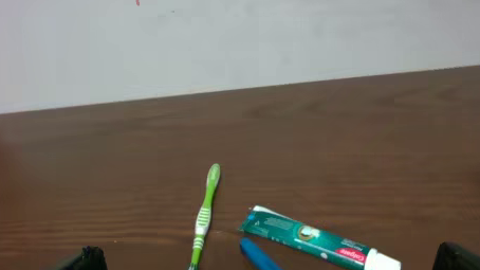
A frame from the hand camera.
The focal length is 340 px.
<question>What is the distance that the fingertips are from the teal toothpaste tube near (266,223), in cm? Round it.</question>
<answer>That's about 22 centimeters.</answer>
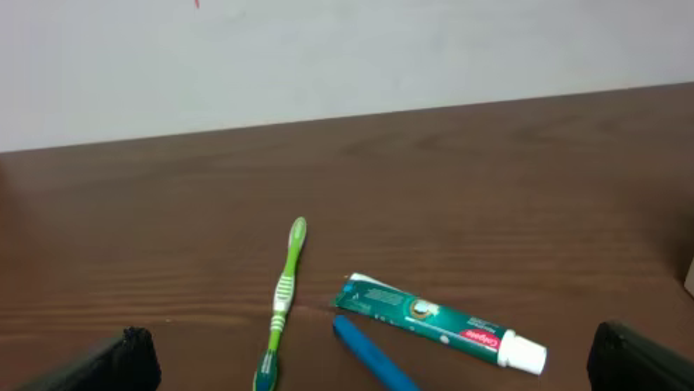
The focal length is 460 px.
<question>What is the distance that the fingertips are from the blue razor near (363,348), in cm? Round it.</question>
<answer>That's about 19 centimeters.</answer>
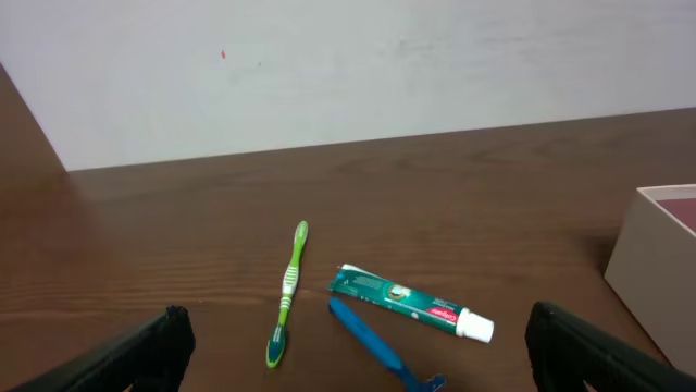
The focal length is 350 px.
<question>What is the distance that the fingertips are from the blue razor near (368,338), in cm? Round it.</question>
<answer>That's about 18 centimeters.</answer>
